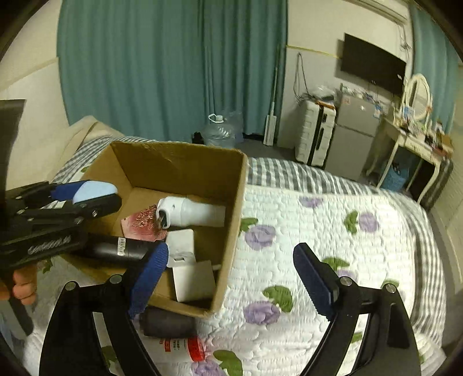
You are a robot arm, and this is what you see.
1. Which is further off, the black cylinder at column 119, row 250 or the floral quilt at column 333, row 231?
floral quilt
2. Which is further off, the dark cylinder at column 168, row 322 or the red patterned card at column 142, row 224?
red patterned card
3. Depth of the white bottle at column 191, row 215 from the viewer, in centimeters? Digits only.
24
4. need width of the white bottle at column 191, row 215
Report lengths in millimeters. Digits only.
38
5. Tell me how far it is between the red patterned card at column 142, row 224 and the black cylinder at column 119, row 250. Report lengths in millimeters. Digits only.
71
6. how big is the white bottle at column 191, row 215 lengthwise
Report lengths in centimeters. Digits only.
10
